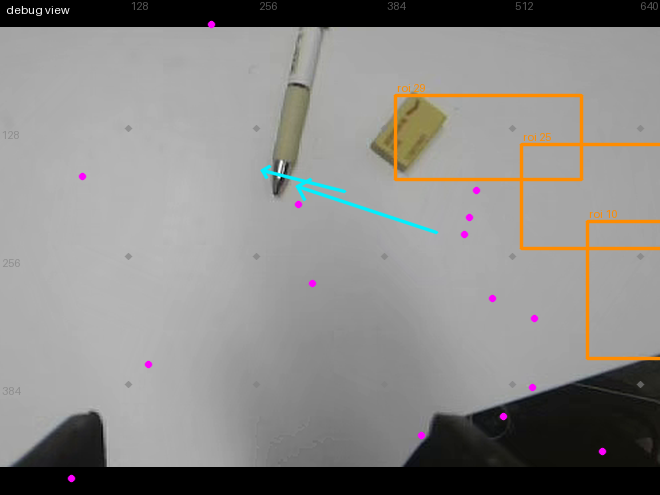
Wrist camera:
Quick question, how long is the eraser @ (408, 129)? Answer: around 0.033 m
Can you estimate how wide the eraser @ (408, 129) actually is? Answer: around 0.021 m
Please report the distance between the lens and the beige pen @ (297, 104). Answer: around 0.305 m
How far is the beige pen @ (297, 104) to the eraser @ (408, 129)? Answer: around 0.052 m
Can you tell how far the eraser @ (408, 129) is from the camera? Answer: around 0.297 m
